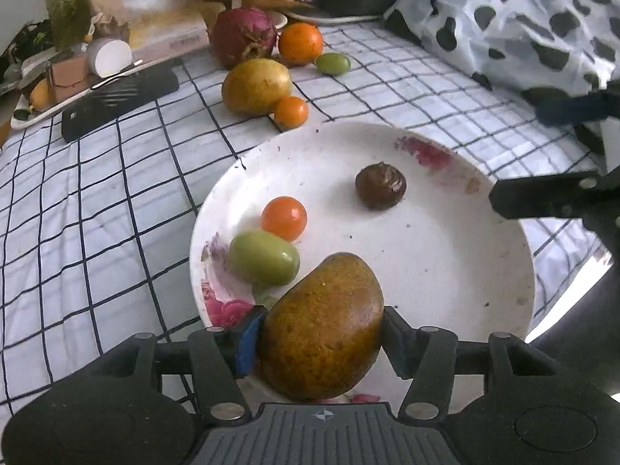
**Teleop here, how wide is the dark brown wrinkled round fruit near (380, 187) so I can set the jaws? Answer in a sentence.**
I'd say 3.5 cm.

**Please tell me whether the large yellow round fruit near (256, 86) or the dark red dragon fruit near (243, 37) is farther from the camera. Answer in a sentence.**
The dark red dragon fruit is more distant.

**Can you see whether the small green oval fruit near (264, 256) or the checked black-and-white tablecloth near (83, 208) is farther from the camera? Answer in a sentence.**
It would be the checked black-and-white tablecloth.

